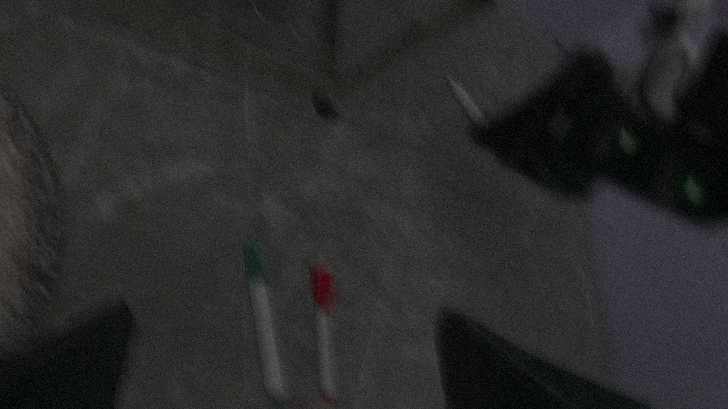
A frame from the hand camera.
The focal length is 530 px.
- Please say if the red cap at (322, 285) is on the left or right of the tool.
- Right.
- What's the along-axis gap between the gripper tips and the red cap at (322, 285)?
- 7.1 inches.
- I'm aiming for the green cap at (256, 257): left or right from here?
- Left.
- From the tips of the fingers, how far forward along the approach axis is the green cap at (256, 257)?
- 7.0 inches.
